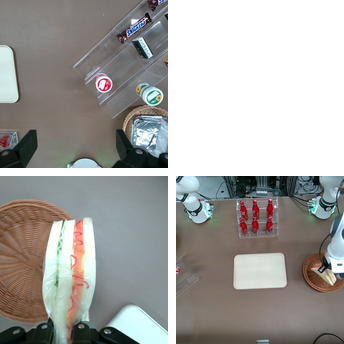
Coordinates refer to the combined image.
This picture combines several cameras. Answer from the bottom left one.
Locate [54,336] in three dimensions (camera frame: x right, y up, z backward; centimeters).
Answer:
(-2.3, -6.0, -12.0)

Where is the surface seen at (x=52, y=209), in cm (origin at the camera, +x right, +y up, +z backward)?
(-7.0, 11.2, -35.0)

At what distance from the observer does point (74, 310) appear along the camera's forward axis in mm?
135

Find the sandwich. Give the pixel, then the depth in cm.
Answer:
[69,274], 14.5 cm

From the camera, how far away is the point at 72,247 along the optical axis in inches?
6.30

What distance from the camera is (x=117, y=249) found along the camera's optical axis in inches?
16.34

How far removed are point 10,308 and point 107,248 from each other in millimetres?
292

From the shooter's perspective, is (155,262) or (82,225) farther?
(155,262)

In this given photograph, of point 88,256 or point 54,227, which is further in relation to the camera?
point 54,227

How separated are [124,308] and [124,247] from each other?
0.165 metres

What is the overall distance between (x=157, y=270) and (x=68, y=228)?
327mm

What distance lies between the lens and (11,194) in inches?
15.91

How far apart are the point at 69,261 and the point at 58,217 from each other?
0.237 metres

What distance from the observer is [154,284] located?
42.1 cm

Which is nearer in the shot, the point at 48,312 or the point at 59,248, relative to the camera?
the point at 48,312

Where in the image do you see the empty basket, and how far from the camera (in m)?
[5, 261], 0.403 m

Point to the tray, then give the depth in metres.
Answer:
(151, 334), 0.430 metres

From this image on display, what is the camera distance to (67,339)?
0.122 metres

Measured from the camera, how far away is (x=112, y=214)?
0.409 m

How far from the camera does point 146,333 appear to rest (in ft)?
1.409
